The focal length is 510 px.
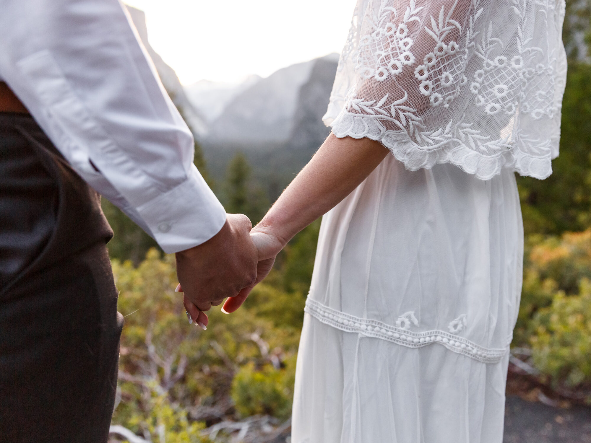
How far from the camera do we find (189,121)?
14008mm

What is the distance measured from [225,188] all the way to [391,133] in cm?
2047

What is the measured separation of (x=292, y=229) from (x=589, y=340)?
3.03 meters

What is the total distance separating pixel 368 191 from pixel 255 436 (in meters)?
2.42

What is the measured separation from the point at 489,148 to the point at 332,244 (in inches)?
16.2

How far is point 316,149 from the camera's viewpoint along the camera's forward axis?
1.25 metres

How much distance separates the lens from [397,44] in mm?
962

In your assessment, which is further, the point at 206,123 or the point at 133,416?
the point at 206,123

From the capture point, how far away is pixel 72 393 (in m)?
0.84

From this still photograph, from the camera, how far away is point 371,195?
1161 mm

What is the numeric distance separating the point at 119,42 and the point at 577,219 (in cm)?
866

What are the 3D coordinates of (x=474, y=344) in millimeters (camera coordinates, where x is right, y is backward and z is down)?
(391, -1105, 269)

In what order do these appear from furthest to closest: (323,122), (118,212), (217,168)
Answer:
(217,168)
(118,212)
(323,122)

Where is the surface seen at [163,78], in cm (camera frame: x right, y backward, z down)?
(-292, -1132, -317)

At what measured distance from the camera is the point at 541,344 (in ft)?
11.4

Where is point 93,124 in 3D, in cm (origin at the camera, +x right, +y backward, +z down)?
(-29, -73, -14)

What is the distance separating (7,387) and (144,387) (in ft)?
8.75

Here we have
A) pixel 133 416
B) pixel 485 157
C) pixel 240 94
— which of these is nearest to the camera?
pixel 485 157

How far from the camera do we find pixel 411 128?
99 centimetres

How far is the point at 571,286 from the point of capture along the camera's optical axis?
546 cm

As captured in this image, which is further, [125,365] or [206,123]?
[206,123]

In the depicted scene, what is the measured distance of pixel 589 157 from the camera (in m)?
8.18

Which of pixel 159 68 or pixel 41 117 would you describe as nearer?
pixel 41 117
